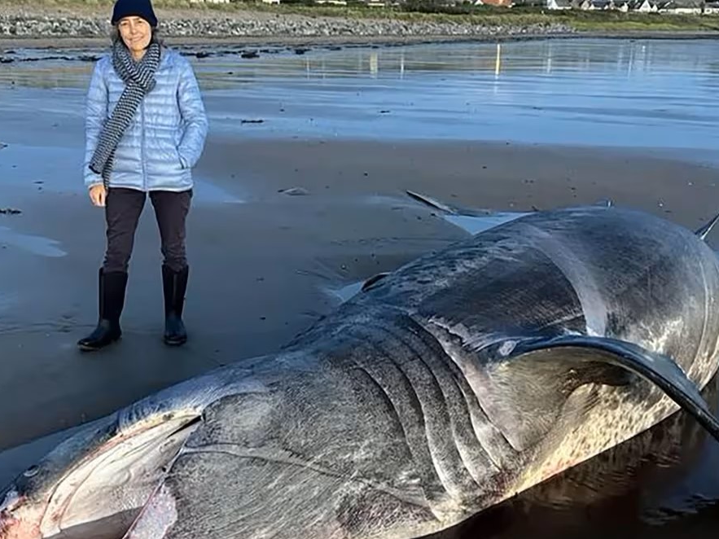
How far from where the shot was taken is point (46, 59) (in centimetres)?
2857

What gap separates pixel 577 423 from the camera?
3787 mm

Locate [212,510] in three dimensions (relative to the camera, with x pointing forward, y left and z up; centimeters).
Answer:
(281, 44, -73)

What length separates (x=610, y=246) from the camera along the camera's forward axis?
4.43 meters

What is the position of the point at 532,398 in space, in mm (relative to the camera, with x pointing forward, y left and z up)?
(3518, -653, -486)

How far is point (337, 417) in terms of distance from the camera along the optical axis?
3.07 m

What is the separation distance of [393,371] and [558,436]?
0.83 m

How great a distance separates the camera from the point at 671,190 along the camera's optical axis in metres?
9.57

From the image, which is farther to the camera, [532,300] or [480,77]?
[480,77]

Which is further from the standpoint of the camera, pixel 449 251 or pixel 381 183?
pixel 381 183

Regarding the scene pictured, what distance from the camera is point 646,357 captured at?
11.0ft

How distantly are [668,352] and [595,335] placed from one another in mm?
645

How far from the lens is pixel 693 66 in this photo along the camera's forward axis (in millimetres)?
31006

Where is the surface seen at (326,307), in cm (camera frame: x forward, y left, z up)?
(579, 21, -24)

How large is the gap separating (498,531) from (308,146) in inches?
347

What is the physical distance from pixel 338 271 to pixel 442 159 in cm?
496

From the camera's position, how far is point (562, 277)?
405 centimetres

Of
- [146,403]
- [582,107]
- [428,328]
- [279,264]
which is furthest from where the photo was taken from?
[582,107]

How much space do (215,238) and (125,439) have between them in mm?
4433

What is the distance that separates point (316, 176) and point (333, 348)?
6718 millimetres

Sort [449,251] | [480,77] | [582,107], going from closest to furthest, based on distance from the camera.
[449,251], [582,107], [480,77]

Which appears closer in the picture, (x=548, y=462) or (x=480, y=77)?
(x=548, y=462)

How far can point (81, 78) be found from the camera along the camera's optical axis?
22.2 m
